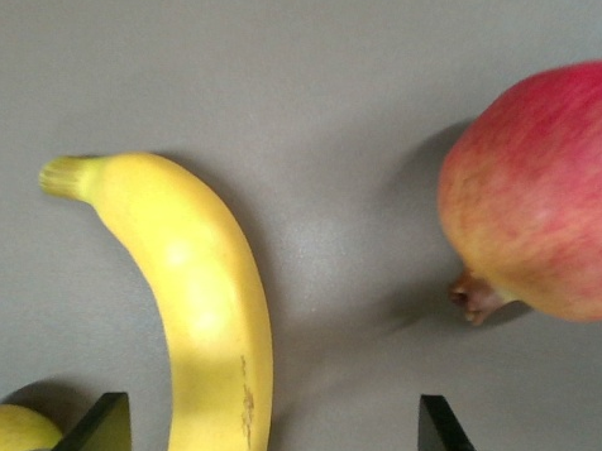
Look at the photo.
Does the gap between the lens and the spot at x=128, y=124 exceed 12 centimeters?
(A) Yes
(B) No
(A) Yes
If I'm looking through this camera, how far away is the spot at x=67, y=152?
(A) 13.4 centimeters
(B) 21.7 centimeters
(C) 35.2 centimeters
(B) 21.7 centimeters
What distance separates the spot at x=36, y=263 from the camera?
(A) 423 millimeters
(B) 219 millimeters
(B) 219 millimeters
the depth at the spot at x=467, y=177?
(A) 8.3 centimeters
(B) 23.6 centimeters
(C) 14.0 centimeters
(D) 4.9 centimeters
(C) 14.0 centimeters
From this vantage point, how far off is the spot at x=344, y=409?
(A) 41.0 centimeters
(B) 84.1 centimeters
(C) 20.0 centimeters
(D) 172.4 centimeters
(C) 20.0 centimeters
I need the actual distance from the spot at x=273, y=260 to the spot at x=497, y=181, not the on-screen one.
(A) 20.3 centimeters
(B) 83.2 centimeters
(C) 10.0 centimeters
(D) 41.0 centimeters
(C) 10.0 centimeters
